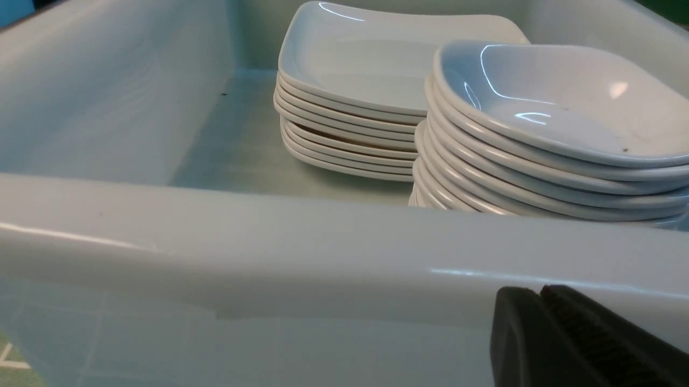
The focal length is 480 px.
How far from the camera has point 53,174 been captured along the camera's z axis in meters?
0.249

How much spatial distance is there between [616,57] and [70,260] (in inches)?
10.71

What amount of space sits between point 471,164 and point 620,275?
8.9 cm

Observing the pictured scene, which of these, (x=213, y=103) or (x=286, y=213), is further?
(x=213, y=103)

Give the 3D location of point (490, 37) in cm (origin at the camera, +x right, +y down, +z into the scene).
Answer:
(14.5, -16.2, 49.0)

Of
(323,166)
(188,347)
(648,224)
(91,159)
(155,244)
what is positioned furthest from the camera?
(323,166)

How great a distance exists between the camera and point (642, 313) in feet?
0.379

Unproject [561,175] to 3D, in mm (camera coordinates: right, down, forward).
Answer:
(81, -9, 184)

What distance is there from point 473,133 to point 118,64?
23.4 cm

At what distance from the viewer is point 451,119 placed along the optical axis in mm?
203

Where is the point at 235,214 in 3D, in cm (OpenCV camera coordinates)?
(-2.9, 0.4, 12.9)

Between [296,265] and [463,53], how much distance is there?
0.181 meters

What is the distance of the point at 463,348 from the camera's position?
0.431ft

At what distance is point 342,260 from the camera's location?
11.8cm

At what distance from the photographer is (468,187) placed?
0.668ft

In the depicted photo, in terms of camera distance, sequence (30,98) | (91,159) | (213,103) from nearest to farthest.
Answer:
(30,98), (91,159), (213,103)

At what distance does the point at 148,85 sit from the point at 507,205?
0.894 ft

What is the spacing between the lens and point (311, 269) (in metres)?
0.118

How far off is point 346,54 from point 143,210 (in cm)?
34.6

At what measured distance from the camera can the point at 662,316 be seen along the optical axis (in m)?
0.115

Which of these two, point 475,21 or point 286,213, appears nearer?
point 286,213

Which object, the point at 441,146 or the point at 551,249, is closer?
the point at 551,249

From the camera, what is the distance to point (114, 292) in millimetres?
129
